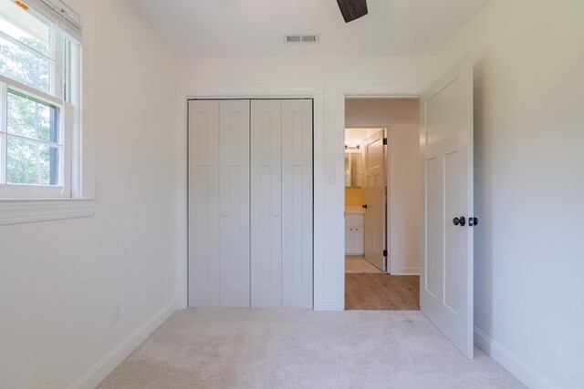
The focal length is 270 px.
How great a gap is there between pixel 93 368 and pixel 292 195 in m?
1.80

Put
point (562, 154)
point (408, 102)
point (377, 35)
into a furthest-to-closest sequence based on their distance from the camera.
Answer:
point (408, 102) → point (377, 35) → point (562, 154)

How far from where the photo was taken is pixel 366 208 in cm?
444

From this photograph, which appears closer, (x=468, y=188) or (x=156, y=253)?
(x=468, y=188)

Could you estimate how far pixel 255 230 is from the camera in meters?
2.54

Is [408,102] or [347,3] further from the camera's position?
[408,102]

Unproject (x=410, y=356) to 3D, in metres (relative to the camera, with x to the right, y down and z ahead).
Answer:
(0.79, 1.08, 1.78)

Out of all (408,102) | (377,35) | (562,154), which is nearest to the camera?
(562,154)

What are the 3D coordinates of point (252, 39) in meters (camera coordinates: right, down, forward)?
(-0.33, -1.30, 2.22)

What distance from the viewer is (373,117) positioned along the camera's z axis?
362 cm

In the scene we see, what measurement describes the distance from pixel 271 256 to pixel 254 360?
938mm

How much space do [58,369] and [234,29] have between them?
7.81 feet

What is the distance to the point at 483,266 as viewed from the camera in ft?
6.07

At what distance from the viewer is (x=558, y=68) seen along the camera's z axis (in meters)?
1.35

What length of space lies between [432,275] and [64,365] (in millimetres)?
2473

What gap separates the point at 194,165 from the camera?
2535mm

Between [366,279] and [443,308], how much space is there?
55.9 inches

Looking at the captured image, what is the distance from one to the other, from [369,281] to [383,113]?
7.34 ft

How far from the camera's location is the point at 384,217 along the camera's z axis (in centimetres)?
378

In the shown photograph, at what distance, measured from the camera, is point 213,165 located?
8.30ft

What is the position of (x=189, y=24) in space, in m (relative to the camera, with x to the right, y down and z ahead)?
(-0.78, -1.30, 2.03)

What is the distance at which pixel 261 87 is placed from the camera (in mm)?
2490

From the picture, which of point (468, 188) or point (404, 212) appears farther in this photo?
point (404, 212)
